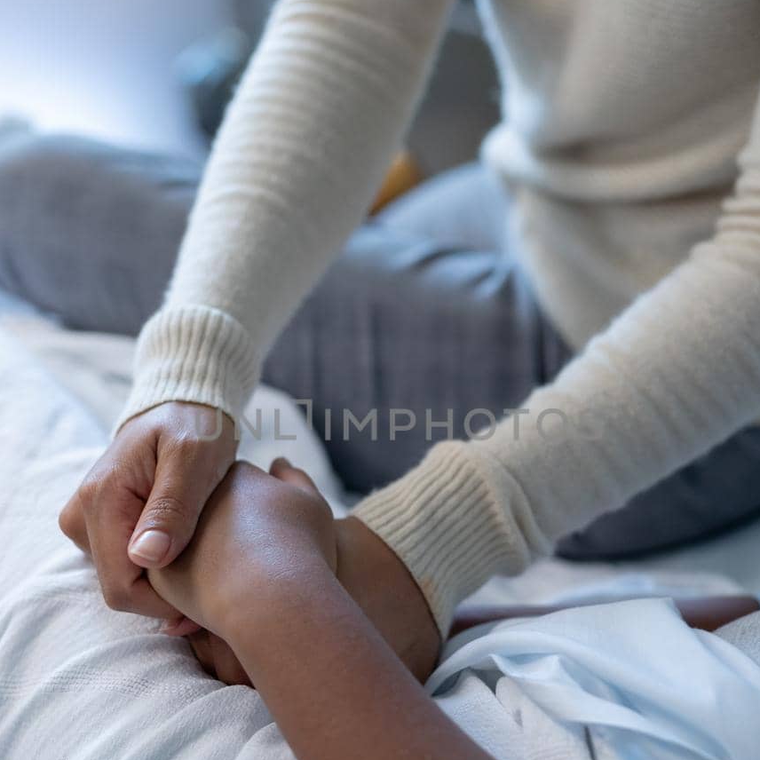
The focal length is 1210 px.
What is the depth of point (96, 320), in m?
0.913
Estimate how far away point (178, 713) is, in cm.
55.1
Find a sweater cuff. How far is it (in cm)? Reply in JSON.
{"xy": [453, 524], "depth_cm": 65.0}
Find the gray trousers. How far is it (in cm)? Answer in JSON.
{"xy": [351, 328], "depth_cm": 85.5}
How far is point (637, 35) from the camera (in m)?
0.714
